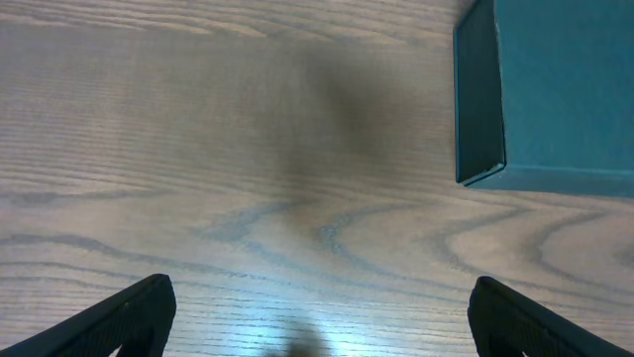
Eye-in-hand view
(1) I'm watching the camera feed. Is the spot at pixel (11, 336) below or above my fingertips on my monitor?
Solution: The spot at pixel (11, 336) appears below the fingertips in the image.
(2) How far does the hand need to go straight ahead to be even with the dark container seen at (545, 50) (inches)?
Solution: Roughly 8.7 inches ahead of the tips.
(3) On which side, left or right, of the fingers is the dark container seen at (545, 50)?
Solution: The dark container seen at (545, 50)? right.
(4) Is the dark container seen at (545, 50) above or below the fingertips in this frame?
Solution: The dark container seen at (545, 50) appears above the fingertips in the frame.
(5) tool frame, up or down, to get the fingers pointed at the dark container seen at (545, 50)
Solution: Go up.
